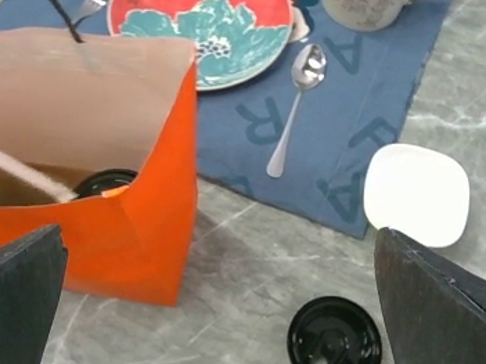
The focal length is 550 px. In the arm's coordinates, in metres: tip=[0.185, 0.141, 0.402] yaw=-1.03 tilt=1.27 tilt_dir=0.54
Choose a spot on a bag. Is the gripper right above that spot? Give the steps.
Bag: pixel (159, 223)
Going straight down, the gripper lands at: (225, 355)
Offset right in the image ≈ -0.046 m
Offset up in the image ≈ 0.073 m
Image right, in the arm's axes = (cos(yaw), sin(yaw)) = (cos(-1.03), sin(-1.03)) = (0.515, -0.857)
Image up, in the arm's axes = (-sin(yaw), cos(yaw)) = (0.857, 0.515)
Move = offset right * image right + offset up * image up = -0.046 * (0.515, -0.857) + 0.073 * (0.857, 0.515) = (0.039, 0.077) m
New position = tip + move = (0.185, 0.141) + (0.039, 0.077) = (0.224, 0.218) m
Length of the move = sqrt(0.039^2 + 0.077^2) = 0.086 m
Lined up (within 0.02 m)? 0.086 >= 0.02, so no
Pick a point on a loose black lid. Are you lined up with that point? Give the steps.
Loose black lid: pixel (335, 345)
Going straight down, the gripper lands at: (225, 355)
Offset right in the image ≈ 0.104 m
Offset up in the image ≈ 0.009 m
Image right, in the arm's axes = (cos(yaw), sin(yaw)) = (cos(-1.03), sin(-1.03)) = (0.515, -0.857)
Image up, in the arm's axes = (-sin(yaw), cos(yaw)) = (0.857, 0.515)
Move = offset right * image right + offset up * image up = 0.104 * (0.515, -0.857) + 0.009 * (0.857, 0.515) = (0.061, -0.084) m
New position = tip + move = (0.185, 0.141) + (0.061, -0.084) = (0.246, 0.057) m
Length of the move = sqrt(0.061^2 + (-0.084)^2) = 0.104 m
Lined up (within 0.02 m)? 0.104 >= 0.02, so no
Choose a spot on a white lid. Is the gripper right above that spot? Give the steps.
White lid: pixel (418, 196)
Going straight down, the gripper lands at: (225, 355)
Offset right in the image ≈ 0.190 m
Offset up in the image ≈ 0.149 m
Image right, in the arm's axes = (cos(yaw), sin(yaw)) = (cos(-1.03), sin(-1.03)) = (0.515, -0.857)
Image up, in the arm's axes = (-sin(yaw), cos(yaw)) = (0.857, 0.515)
Move = offset right * image right + offset up * image up = 0.190 * (0.515, -0.857) + 0.149 * (0.857, 0.515) = (0.226, -0.086) m
New position = tip + move = (0.185, 0.141) + (0.226, -0.086) = (0.411, 0.055) m
Length of the move = sqrt(0.226^2 + (-0.086)^2) = 0.242 m
Lined up (within 0.02 m)? 0.242 >= 0.02, so no
